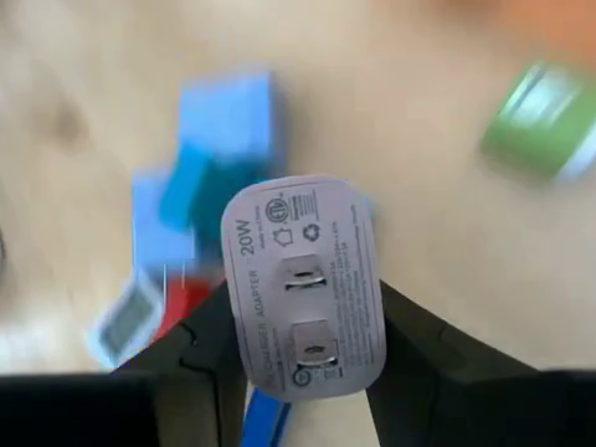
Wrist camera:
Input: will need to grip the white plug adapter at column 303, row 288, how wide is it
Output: The real-world width of the white plug adapter at column 303, row 288 is close to 2.6 cm.
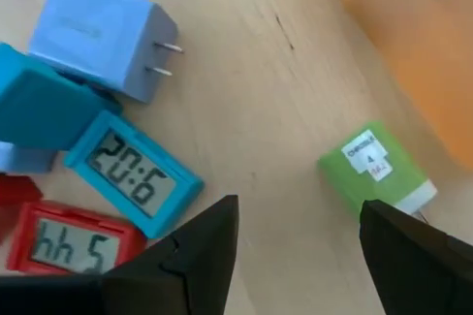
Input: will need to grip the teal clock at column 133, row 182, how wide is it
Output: The real-world width of the teal clock at column 133, row 182 is close to 3.5 cm.
